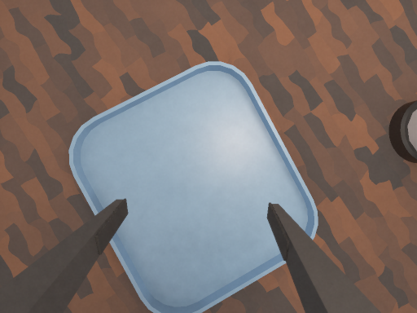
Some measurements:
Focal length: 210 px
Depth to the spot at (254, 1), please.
29.0 centimetres
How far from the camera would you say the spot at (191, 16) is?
28.5 centimetres
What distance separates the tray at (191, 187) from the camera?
27.7 centimetres
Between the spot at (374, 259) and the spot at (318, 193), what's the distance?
12.3 centimetres
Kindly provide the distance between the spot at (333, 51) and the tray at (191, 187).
27.6 centimetres
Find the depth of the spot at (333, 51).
29.6 centimetres
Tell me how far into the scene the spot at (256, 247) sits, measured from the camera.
28.1 centimetres
